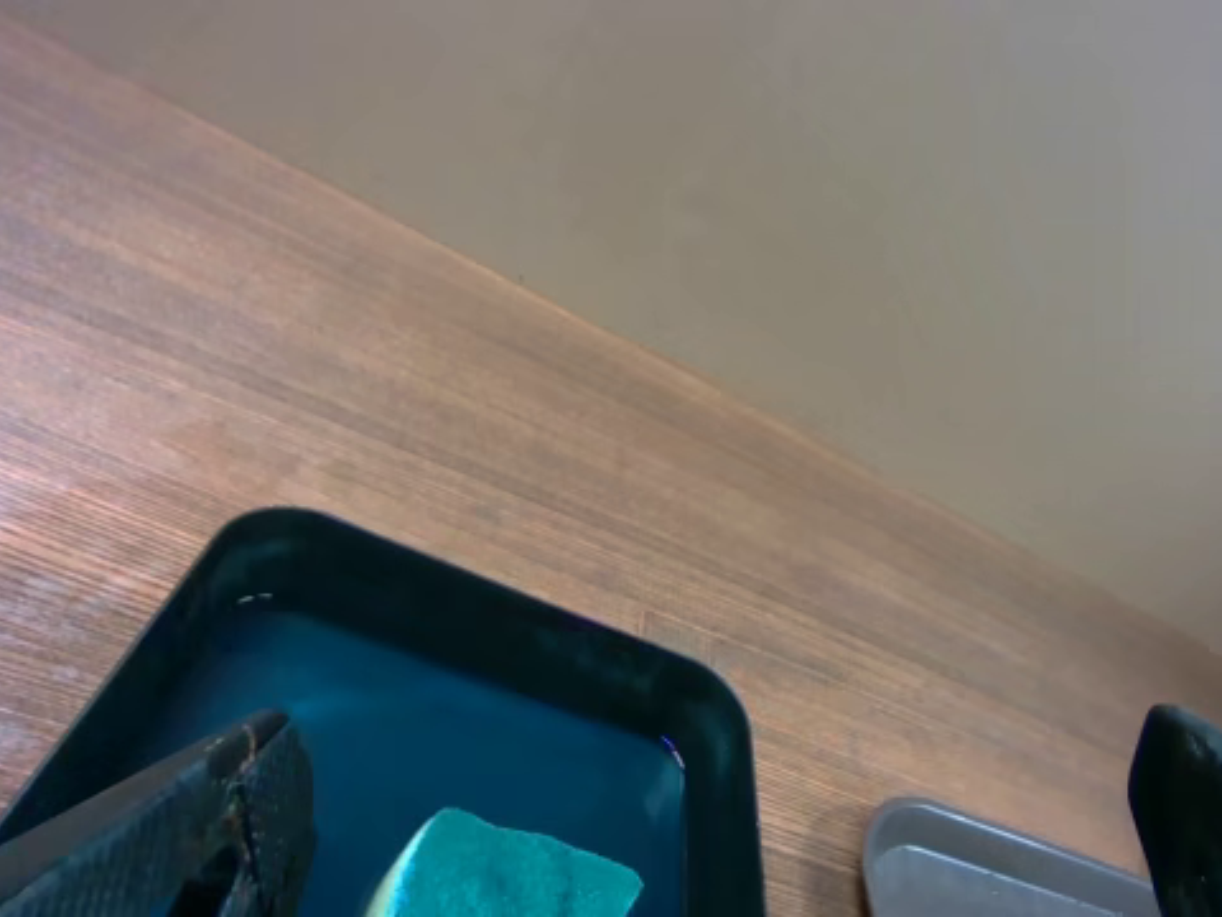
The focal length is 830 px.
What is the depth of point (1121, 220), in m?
0.57
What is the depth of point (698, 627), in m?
0.40
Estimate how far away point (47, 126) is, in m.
0.43
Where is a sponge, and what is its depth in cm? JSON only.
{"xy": [474, 869], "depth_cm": 21.6}
